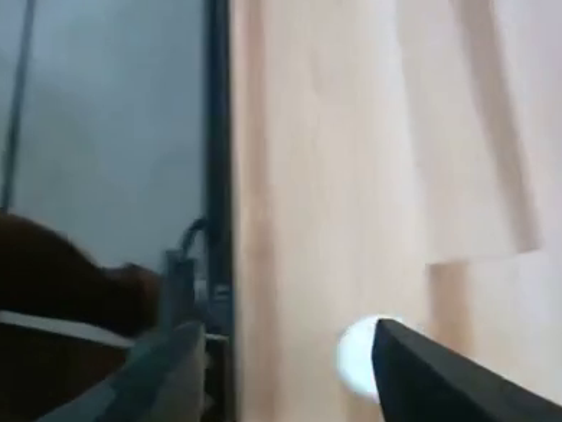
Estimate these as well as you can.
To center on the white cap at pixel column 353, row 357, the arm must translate right.
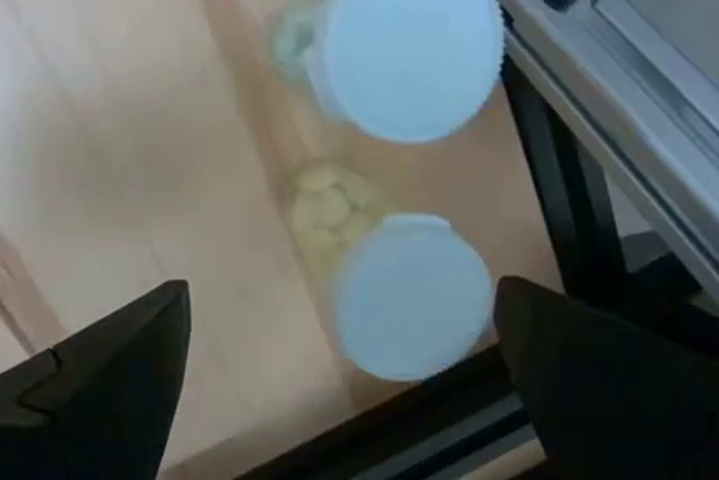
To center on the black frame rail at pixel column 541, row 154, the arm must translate right.
